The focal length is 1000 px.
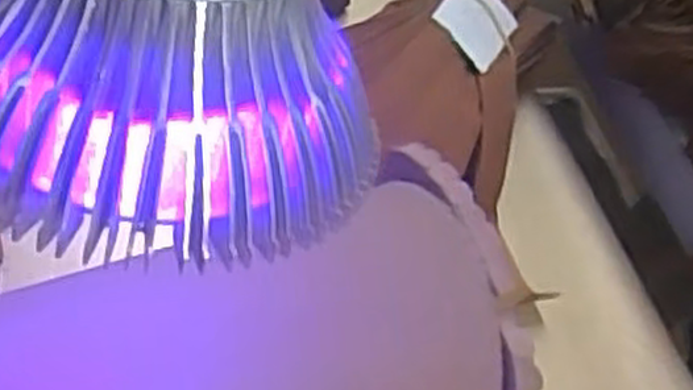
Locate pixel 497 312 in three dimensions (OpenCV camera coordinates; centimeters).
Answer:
(5.0, 4.0, 35.4)

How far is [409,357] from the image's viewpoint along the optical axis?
345 millimetres

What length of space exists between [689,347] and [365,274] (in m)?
0.218

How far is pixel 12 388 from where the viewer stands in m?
0.309

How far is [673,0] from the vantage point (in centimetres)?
51.3

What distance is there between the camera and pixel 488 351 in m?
0.352

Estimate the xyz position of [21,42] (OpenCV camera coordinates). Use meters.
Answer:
(-0.055, -0.026, 0.163)

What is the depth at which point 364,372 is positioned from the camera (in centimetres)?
34.3

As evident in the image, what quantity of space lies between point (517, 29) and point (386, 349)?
0.717ft

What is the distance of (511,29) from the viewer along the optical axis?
499 millimetres

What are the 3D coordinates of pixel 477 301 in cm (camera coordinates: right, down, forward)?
(4.3, 3.5, 35.1)

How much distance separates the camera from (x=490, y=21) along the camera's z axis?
1.607 feet

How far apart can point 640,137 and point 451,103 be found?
0.371 ft

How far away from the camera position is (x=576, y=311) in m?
0.484

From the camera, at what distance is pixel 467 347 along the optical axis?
0.349m

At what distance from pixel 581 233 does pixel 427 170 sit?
15.0 centimetres
